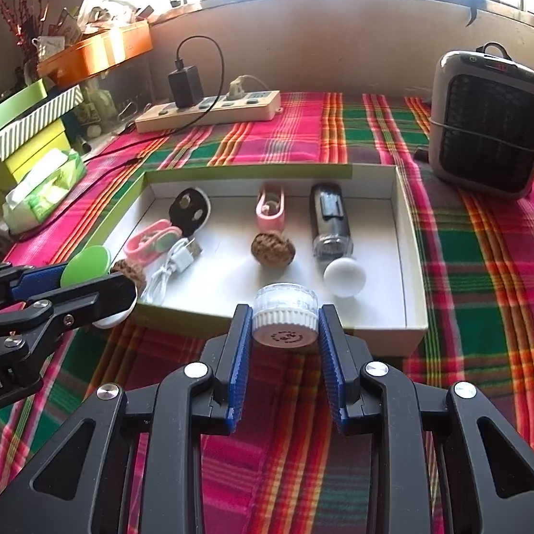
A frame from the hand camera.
> Moving sideways at a steady speed, the charger would exit the picture slowest by heading which way, left or right?
right
> If a cord tied at the lens exactly reached the white ribbed cap seen at [285, 320], would it be too short for the charger?
yes
> If the gripper were lined up over the white ribbed cap seen at [285, 320] but meant to reach the charger, which way should it shift in the image, left or right?
left
> Is it true that the white ribbed cap seen at [285, 320] is closer to the camera than the charger?
yes
